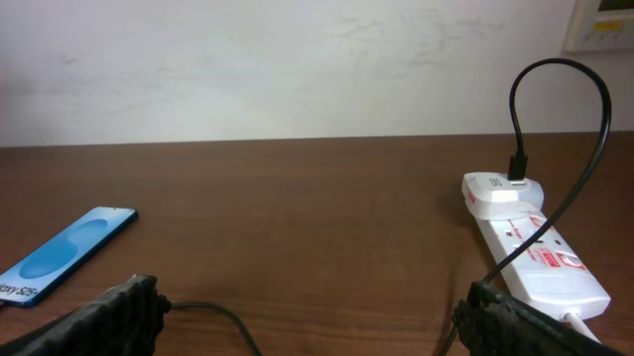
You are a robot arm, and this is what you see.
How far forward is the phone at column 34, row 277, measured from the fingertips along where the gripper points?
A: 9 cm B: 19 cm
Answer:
B
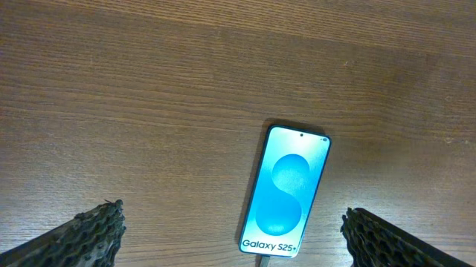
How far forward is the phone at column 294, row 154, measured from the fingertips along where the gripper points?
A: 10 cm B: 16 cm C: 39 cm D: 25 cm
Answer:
B
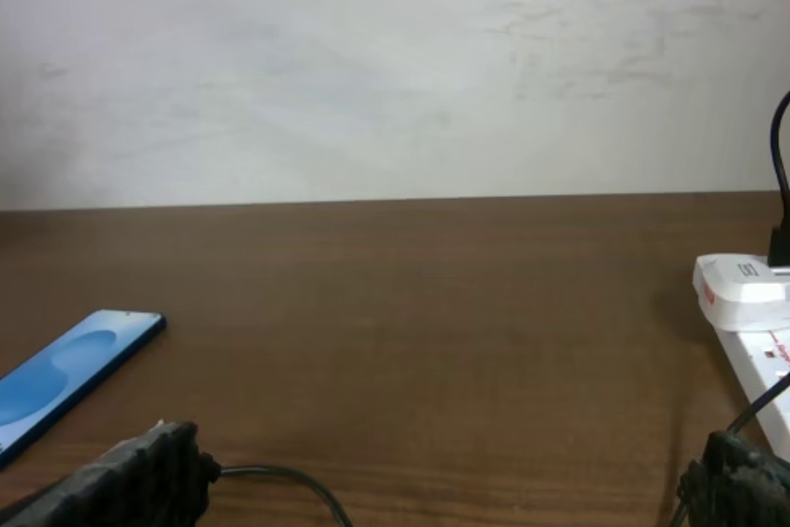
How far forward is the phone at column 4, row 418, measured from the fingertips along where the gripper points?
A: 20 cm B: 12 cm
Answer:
A
